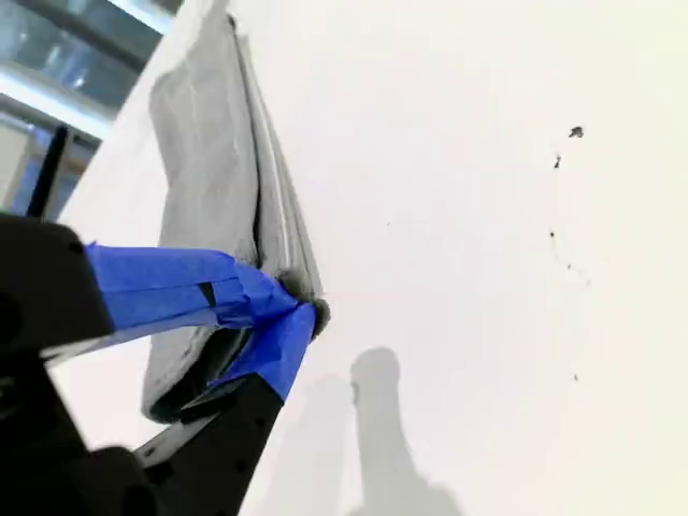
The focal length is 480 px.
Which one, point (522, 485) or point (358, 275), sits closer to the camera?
point (522, 485)

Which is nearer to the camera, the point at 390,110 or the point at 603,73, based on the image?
the point at 603,73

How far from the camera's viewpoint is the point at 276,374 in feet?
0.345

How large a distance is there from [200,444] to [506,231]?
94 millimetres

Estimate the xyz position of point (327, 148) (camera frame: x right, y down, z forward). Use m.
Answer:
(-0.009, -0.050, 0.222)

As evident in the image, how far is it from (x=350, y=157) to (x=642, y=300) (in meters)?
0.130

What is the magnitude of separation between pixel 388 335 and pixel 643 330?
0.072 m

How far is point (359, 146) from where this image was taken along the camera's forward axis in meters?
0.202

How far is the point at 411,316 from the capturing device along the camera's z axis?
14.9 cm

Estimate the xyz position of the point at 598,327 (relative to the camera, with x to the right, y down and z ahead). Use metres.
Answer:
(0.055, 0.015, 0.107)

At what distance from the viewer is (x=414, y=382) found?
0.140m

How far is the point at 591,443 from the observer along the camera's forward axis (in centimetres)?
10.0

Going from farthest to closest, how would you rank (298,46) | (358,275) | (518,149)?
1. (298,46)
2. (358,275)
3. (518,149)

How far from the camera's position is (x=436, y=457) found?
4.96 inches

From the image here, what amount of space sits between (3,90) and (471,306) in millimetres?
1760

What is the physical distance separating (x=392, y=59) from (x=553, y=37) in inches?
3.03

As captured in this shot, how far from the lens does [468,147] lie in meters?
0.155

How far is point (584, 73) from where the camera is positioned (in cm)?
13.1

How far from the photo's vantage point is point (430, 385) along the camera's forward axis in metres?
0.135

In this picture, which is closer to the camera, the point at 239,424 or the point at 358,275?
the point at 239,424

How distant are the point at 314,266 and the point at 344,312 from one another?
3.2cm

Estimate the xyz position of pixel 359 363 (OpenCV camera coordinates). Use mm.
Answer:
(4, 35, 159)

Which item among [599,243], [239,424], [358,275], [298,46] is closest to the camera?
[239,424]
